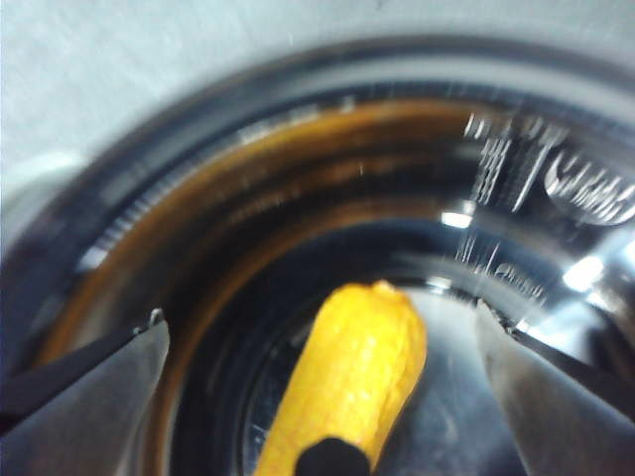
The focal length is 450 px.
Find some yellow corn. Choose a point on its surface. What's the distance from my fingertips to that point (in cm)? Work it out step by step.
Where the fingertips would meet: pixel (325, 322), depth ≈ 13.4 cm
Yellow corn: pixel (362, 359), depth ≈ 14.2 cm
Ahead = object depth - fingertip depth = 14.2 - 13.4 = 0.8 cm
Right of the fingertips ≈ 1.2 cm
Down from the fingertips ≈ 1.3 cm
Distance = √(ahead² + right² + down²) = √(0.8² + 1.2² + 1.3²) = 1.9 cm
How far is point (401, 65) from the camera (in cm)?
13.6
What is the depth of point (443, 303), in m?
0.211
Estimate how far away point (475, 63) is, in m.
0.130
